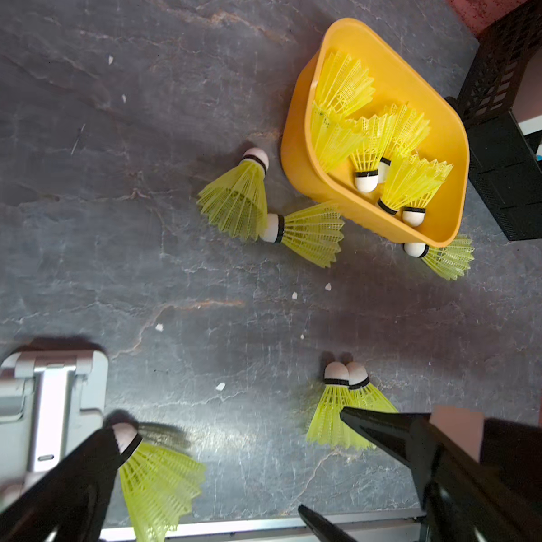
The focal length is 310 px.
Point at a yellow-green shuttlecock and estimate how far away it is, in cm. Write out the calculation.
Pixel: (305, 230)
Edges: (295, 251), (316, 205)
Size in pixels = √((316 − 295)² + (251 − 205)²) = 51 px
Actual size ≈ 4.8 cm
Depth = focal length × actual size / size in pixels = 310 × 4.8 / 51 = 29.2 cm
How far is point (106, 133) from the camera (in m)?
0.247
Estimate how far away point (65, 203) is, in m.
0.233
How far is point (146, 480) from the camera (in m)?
0.225
